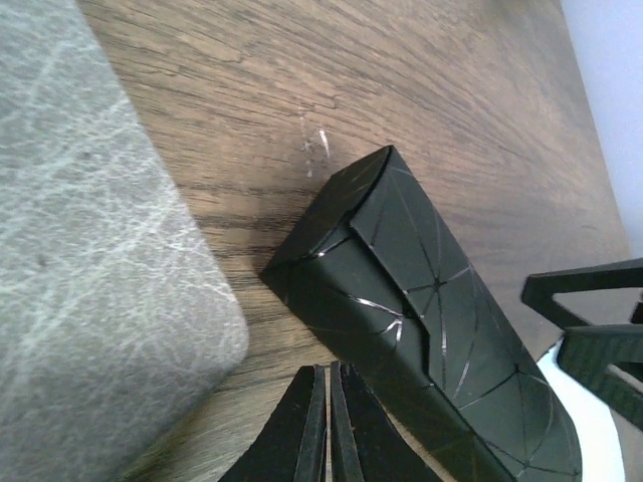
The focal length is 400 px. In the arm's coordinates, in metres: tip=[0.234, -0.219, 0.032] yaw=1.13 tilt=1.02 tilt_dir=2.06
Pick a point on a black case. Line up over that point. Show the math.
Black case: at (372, 268)
Spot straight below the gripper: (266, 386)
Offset right in the image ≈ 0.010 m
Offset up in the image ≈ 0.030 m
Image right, in the arm's axes = (cos(yaw), sin(yaw)) = (cos(1.13), sin(1.13)) = (0.427, 0.904)
Image up, in the arm's axes = (-sin(yaw), cos(yaw)) = (-0.904, 0.427)
Move = offset right * image right + offset up * image up = 0.010 * (0.427, 0.904) + 0.030 * (-0.904, 0.427) = (-0.023, 0.022) m
Goal = tip + move = (0.234, -0.219) + (-0.023, 0.022) = (0.211, -0.197) m
Length of the move = sqrt((-0.023)^2 + 0.022^2) = 0.032 m
Lined up to begin with (within 0.02 m)? 0.032 >= 0.02, so no
